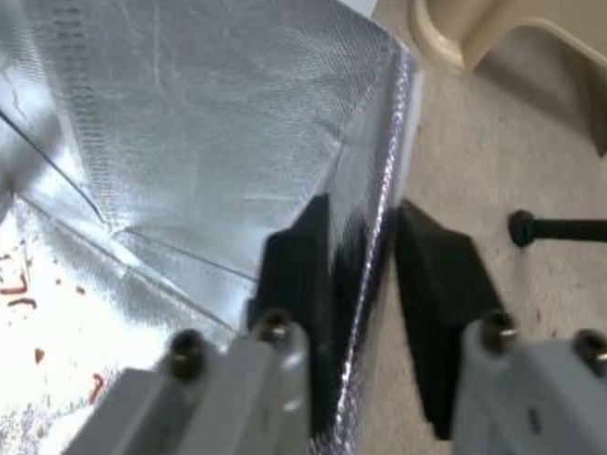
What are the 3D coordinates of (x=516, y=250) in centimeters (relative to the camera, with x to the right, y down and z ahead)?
(20.9, 1.7, 42.7)

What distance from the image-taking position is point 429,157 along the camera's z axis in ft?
1.434

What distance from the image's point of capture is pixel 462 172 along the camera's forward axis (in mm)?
441

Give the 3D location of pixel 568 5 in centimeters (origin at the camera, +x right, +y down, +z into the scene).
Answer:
(25.6, -16.1, 41.1)

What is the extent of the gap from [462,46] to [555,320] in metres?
0.237

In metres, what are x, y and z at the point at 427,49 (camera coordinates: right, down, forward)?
(0.139, -0.149, 0.486)

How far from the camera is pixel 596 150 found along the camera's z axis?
0.509 m

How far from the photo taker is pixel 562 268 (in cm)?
43.9

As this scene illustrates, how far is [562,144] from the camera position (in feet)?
1.621

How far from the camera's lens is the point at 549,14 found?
0.423 metres

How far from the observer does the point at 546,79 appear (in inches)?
20.69

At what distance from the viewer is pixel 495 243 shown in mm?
423

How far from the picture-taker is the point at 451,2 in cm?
46.3

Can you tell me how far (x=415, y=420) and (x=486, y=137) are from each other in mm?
244
